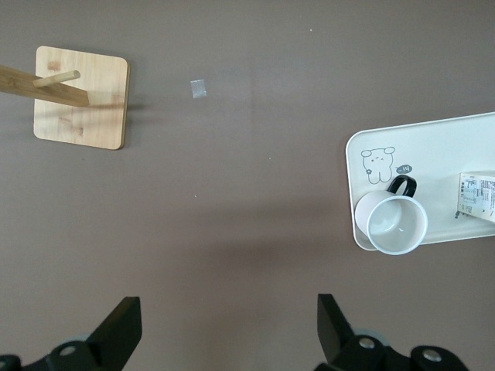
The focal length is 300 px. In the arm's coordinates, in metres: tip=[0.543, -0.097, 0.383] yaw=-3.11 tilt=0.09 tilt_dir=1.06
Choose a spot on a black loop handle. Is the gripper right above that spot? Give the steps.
Black loop handle: at (411, 185)
Where the gripper would land: (254, 187)
Gap right in the image: about 0.255 m
Gap up in the image: about 0.010 m
Image right, in the arm's axes = (cos(yaw), sin(yaw)) = (cos(-3.11), sin(-3.11)) = (-1.000, -0.032)
Image up, in the arm's axes = (-sin(yaw), cos(yaw)) = (0.032, -1.000)
Move = gap right * image right + gap up * image up = 0.255 * (-1.000, -0.032) + 0.010 * (0.032, -1.000) = (-0.255, -0.018) m
Goal = tip + move = (0.543, -0.097) + (-0.255, -0.018) = (0.288, -0.115) m
Length of the move = sqrt((-0.255)^2 + (-0.018)^2) = 0.256 m
Lined up (within 0.02 m)? 0.256 >= 0.02, so no
